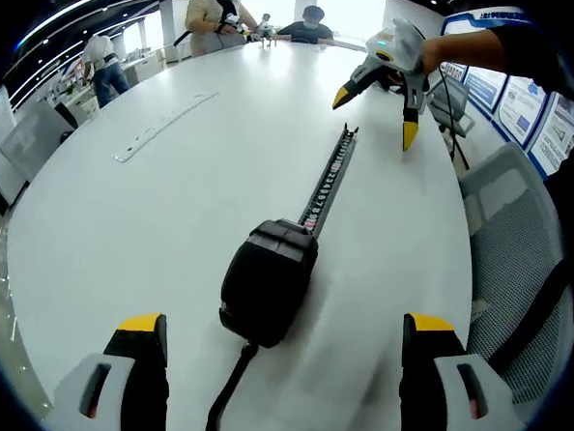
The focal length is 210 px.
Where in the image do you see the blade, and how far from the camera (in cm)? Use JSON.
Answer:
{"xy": [327, 181], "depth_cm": 25.1}

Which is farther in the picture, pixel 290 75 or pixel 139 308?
pixel 290 75

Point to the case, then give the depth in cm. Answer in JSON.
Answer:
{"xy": [268, 281], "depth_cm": 9.9}

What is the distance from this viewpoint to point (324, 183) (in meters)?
0.248

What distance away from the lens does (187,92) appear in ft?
1.537

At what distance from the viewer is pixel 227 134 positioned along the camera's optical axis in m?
0.320

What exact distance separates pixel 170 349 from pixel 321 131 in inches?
14.81

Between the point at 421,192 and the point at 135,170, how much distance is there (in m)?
0.465

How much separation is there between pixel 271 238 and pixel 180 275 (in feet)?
0.432

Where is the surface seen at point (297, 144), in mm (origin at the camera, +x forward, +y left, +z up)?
(308, -16, 112)

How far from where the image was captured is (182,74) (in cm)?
62.1

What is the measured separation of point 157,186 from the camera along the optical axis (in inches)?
9.83

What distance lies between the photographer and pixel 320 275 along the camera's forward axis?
0.191m

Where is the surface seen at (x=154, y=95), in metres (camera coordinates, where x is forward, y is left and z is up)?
(0.491, 0.448, 0.409)

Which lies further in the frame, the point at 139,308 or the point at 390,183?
the point at 390,183

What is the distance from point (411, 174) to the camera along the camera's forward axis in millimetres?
289

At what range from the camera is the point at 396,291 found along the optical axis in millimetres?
181

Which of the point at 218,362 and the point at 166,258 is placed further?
the point at 166,258

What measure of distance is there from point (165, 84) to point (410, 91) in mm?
787
